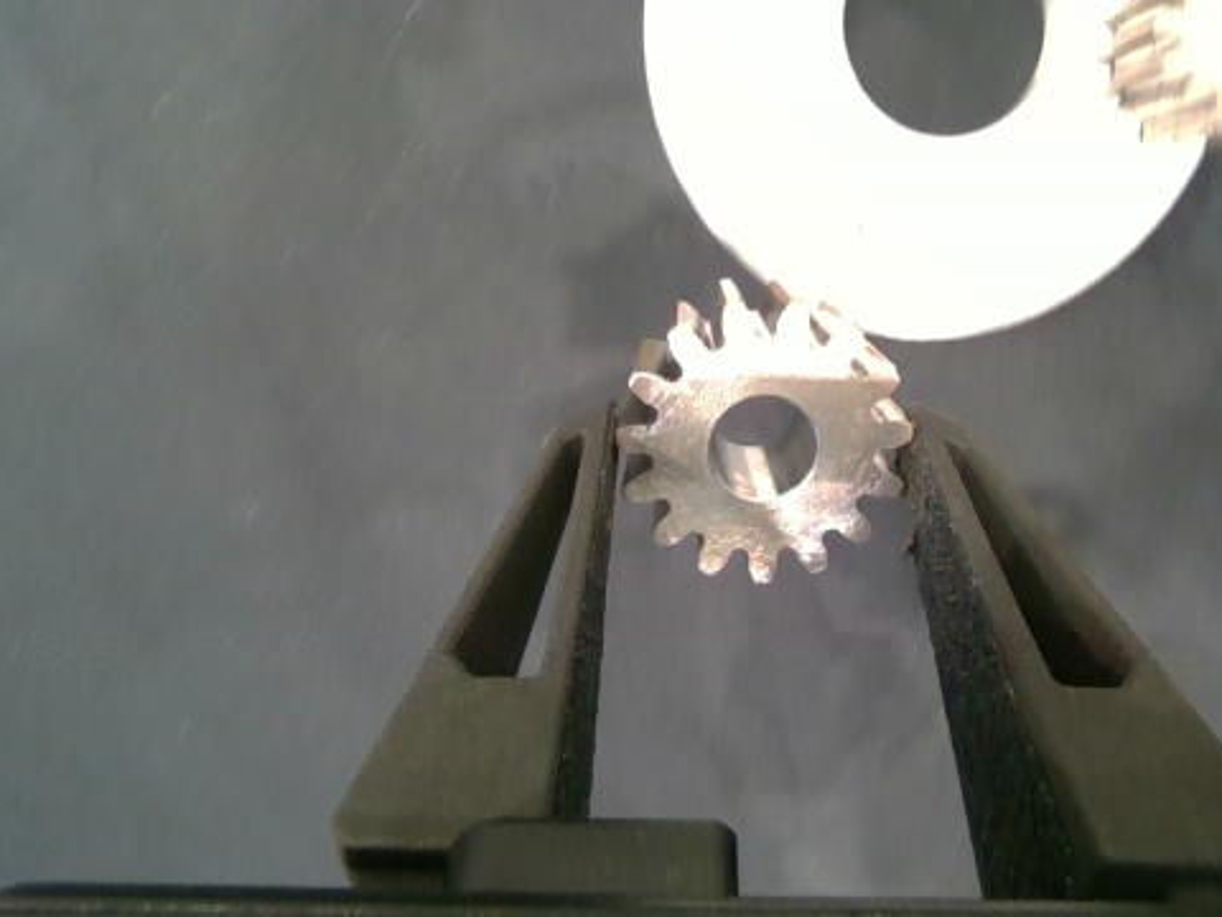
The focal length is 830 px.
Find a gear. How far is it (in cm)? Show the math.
Pixel: (770, 492)
Edges: (740, 549), (793, 302)
Size in pixels = sqrt((793 - 740)^2 + (549 - 302)^2) = 253 px
Physical size ≈ 3.6 cm
Depth = focal length * physical size / size in pixels = 830 * 3.6 / 253 = 11.8 cm
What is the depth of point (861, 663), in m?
0.234
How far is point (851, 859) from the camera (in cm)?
25.0
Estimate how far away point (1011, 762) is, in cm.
7.7
